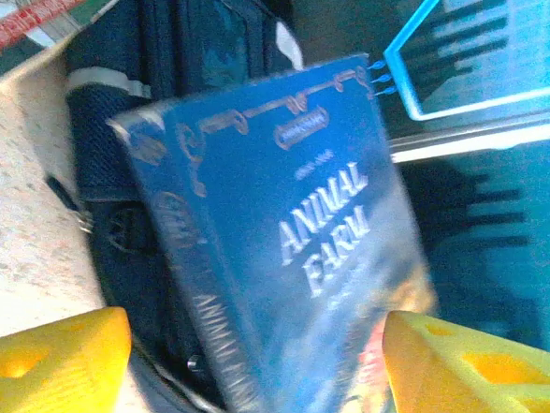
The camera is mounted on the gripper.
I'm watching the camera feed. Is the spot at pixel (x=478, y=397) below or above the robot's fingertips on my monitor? In the frame, the spot at pixel (x=478, y=397) is below the robot's fingertips.
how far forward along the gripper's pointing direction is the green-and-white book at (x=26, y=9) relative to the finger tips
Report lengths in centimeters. 16.3 cm more.
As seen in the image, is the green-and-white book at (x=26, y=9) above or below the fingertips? In the image, the green-and-white book at (x=26, y=9) is above the fingertips.
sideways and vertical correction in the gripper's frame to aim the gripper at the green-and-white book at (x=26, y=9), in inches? Move 5.2 in left and 2.9 in up.
